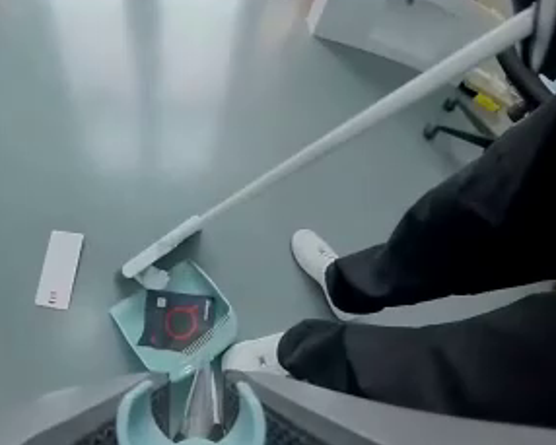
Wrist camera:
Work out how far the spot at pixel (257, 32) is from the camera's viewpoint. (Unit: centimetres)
about 132.5 cm
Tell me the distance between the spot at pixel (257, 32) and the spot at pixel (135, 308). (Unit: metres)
about 1.372 m
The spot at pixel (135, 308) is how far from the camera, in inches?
about 25.6 in
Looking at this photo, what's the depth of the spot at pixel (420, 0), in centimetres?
about 136.3 cm
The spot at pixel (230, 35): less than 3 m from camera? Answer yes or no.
yes
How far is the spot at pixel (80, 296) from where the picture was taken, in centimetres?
about 61.0 cm
